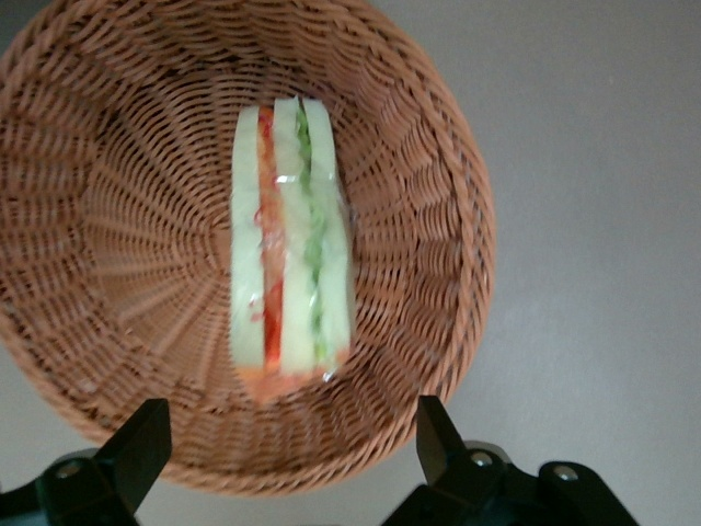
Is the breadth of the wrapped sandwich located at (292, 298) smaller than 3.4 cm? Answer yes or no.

No

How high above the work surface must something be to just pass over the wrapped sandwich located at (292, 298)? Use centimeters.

9.4

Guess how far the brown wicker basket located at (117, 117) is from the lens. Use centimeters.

25.7

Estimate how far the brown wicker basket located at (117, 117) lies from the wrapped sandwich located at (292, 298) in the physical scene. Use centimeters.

17.2

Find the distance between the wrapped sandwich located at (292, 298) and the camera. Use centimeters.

18.6

